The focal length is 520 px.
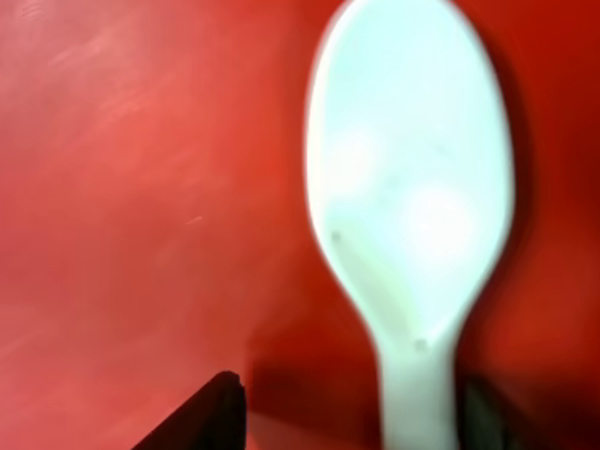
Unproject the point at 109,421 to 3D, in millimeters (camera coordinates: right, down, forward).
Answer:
(-37, 39, 108)

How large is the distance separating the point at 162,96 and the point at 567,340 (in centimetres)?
8.4

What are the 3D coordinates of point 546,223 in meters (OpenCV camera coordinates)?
(0.042, 0.000, 0.085)

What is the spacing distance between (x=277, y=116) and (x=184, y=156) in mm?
19

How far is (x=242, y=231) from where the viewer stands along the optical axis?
0.097 m

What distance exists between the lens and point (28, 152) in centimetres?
10.1

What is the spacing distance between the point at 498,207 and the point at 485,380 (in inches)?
1.15

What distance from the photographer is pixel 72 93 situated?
9.8 cm

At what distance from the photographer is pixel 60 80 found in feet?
0.321

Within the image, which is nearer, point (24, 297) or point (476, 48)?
point (476, 48)

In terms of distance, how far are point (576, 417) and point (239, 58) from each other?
88mm

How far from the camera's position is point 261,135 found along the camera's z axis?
0.305 feet

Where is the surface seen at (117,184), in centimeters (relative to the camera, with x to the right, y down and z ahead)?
(-3.3, -0.8, 9.9)

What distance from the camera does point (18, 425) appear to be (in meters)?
0.112

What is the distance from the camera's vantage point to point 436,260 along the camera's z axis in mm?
86

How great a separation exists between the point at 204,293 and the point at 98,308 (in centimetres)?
2.1

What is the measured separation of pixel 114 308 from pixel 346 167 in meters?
0.053

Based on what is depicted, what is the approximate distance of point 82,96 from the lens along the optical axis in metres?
0.098

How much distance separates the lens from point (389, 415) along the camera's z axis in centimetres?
9.2

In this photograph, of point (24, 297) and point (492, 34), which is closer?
point (492, 34)
